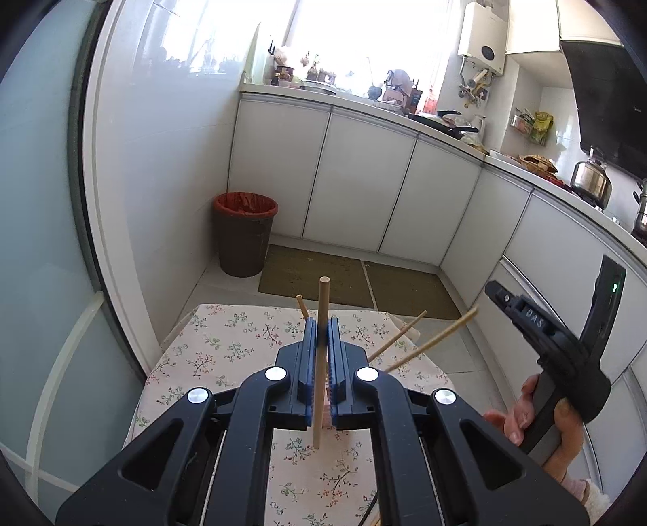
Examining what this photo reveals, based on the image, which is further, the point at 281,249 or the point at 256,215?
the point at 281,249

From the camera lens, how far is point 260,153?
3.237 feet

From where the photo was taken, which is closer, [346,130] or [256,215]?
[256,215]

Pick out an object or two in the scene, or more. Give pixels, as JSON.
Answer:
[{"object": "red liner", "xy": [229, 203]}, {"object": "upright wooden chopstick", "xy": [319, 388]}]

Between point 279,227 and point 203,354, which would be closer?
point 203,354

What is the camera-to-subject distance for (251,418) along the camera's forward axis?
57 mm

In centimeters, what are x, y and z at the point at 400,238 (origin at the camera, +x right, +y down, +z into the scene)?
(39.8, -13.7, 124.7)

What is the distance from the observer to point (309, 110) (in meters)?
0.891

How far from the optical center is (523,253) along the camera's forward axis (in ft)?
2.428

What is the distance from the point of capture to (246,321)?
49.4cm

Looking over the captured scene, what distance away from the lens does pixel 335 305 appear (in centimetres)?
100.6

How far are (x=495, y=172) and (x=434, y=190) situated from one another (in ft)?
1.095

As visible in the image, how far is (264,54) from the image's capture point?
2.836ft

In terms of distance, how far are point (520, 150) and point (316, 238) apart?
1.461 m

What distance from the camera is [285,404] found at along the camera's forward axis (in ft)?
0.227

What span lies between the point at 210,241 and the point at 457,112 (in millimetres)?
1401

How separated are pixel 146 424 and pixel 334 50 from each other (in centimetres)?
192.1

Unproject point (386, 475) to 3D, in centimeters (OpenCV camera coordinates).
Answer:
(1.5, 4.9, 4.1)
